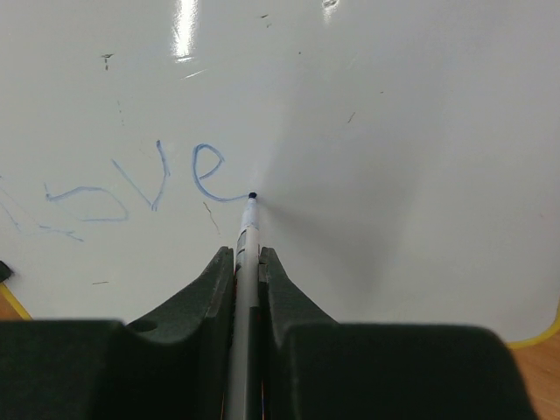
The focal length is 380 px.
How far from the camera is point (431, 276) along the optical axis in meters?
0.213

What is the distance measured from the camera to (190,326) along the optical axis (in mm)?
72

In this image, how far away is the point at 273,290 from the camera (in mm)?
98

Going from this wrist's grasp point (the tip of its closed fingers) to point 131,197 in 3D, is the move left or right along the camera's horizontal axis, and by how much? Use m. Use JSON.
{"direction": "left", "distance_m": 0.067}

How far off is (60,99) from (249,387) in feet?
0.509

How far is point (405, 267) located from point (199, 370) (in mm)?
169

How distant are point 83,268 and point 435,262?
0.677 feet

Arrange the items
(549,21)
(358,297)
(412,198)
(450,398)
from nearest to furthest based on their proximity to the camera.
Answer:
(450,398) → (549,21) → (412,198) → (358,297)

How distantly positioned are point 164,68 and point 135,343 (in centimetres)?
14.6

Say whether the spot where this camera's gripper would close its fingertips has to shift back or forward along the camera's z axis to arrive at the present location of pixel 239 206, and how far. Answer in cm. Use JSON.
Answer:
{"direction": "forward", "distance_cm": 4.7}

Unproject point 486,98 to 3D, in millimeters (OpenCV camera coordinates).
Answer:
(87, -47, 161)

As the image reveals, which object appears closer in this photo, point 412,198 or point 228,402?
point 228,402

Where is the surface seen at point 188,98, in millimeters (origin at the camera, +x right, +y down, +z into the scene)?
(-41, -50, 167)

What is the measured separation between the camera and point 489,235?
0.643 feet

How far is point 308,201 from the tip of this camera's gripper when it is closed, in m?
0.056

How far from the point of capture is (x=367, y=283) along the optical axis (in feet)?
0.722

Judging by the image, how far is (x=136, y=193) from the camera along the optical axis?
0.640ft

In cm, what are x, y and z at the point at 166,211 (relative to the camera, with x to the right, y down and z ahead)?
(-6.1, 0.1, 20.1)

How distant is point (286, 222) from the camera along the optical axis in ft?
0.655

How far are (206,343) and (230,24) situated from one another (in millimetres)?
128

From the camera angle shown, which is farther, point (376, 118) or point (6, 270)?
point (6, 270)

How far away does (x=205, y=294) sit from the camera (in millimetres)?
94

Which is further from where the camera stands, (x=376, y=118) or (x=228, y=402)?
(x=376, y=118)

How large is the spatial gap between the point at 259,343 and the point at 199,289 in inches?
0.83

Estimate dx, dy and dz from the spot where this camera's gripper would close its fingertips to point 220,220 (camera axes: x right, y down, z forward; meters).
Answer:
(-0.020, -0.013, 0.054)

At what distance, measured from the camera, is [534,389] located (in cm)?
26.2

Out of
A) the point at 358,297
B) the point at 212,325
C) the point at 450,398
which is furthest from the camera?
the point at 358,297
